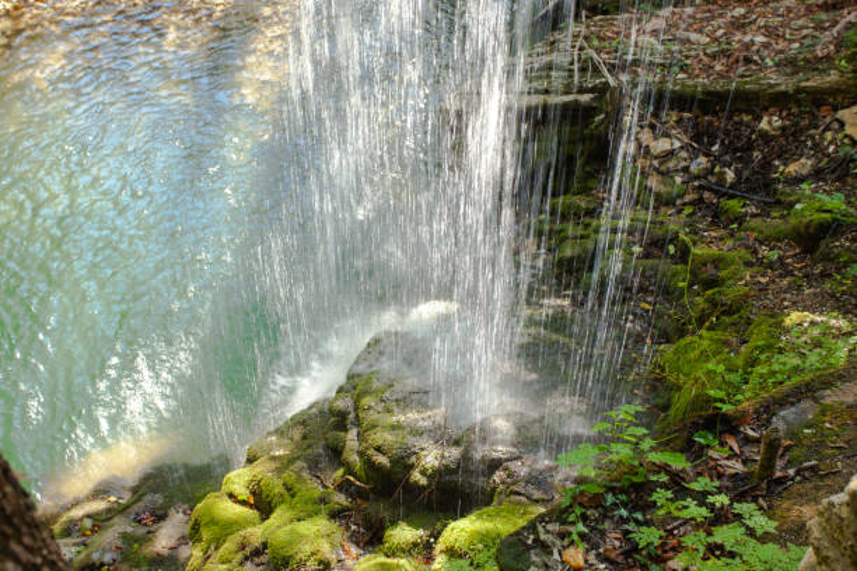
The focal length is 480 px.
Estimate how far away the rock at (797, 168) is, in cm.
463.7
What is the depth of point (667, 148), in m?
5.633
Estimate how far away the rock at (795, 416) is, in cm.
235.7
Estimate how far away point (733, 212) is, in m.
4.691
